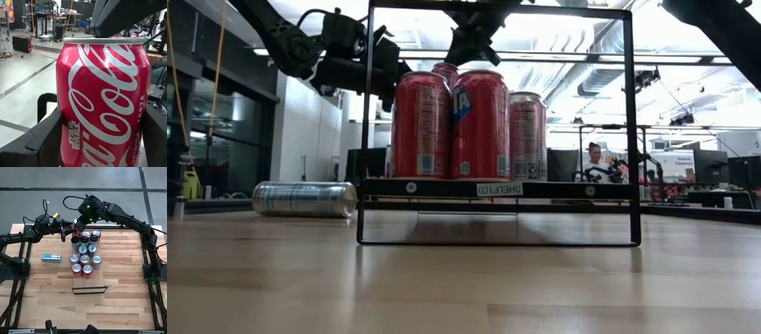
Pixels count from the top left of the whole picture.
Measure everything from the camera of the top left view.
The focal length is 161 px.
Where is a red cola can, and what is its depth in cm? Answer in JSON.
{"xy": [103, 103], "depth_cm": 8.5}
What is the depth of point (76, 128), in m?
0.096
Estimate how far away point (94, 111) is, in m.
0.088
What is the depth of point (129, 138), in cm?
9.2
